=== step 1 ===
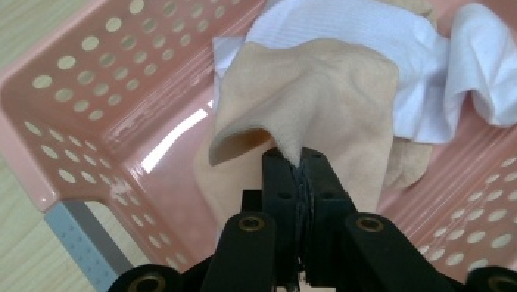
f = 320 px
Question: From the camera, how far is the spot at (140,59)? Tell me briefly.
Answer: 19.6 cm from the camera.

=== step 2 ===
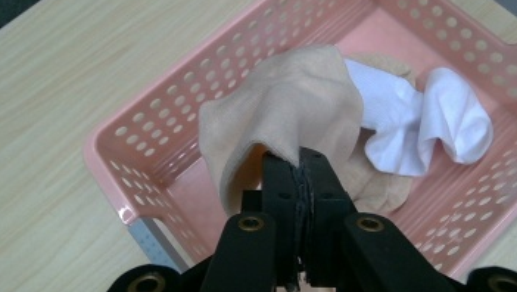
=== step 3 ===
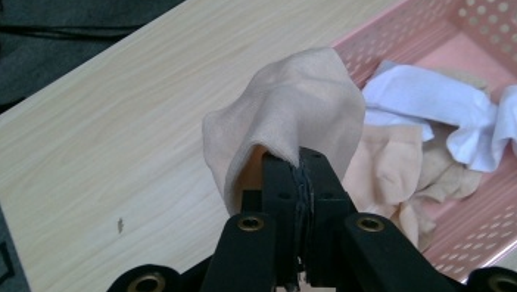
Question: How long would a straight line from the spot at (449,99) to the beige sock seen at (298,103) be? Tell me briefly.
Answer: About 22.7 cm apart.

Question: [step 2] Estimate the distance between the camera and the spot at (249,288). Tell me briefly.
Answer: Somewhere near 5.4 cm.

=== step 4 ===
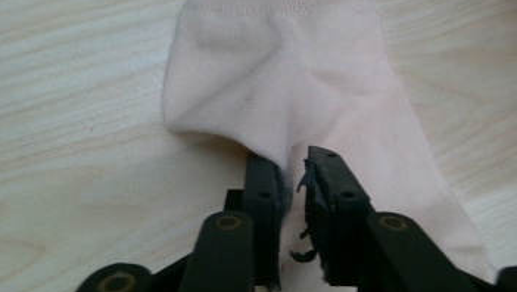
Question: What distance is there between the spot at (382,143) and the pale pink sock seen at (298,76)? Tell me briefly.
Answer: Roughly 5.0 cm in a straight line.

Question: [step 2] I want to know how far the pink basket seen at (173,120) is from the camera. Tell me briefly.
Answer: About 25.6 cm.

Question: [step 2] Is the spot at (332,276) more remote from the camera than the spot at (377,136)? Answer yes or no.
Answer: no

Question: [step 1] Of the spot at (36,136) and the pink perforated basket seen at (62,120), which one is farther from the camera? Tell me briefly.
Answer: The pink perforated basket seen at (62,120).

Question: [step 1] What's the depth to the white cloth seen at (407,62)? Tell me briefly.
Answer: 17.5 cm or so.

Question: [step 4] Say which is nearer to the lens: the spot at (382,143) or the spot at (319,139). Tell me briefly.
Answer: Should be the spot at (319,139).

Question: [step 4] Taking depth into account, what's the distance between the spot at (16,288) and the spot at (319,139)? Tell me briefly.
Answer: About 12.5 cm apart.

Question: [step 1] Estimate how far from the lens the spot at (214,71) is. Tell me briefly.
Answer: Roughly 22.7 cm from the viewpoint.

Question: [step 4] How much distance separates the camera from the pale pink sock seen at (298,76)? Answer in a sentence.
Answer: The camera is 10.4 cm from the pale pink sock seen at (298,76).

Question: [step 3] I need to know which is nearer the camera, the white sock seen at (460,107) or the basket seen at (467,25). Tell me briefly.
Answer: I'd say the white sock.

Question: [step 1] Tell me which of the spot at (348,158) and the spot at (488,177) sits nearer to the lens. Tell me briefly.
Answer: Going with the spot at (348,158).

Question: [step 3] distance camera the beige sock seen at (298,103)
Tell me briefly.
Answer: I'd say 13.6 cm.

